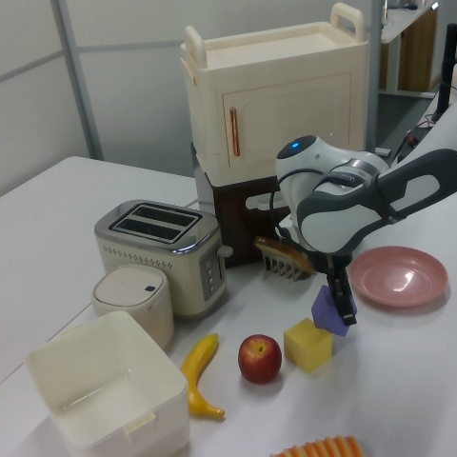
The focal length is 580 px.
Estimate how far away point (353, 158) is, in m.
0.852
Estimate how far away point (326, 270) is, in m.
0.976
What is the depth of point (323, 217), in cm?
78.1
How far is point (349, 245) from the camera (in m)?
0.792
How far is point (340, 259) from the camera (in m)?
0.965
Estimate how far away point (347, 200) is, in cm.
75.6
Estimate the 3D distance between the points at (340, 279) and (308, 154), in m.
0.238
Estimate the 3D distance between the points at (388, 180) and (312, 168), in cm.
17.6
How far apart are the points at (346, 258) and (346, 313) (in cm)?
9.9
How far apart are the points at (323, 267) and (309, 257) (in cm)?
2.9
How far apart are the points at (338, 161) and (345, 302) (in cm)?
25.8
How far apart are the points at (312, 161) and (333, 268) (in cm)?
20.1
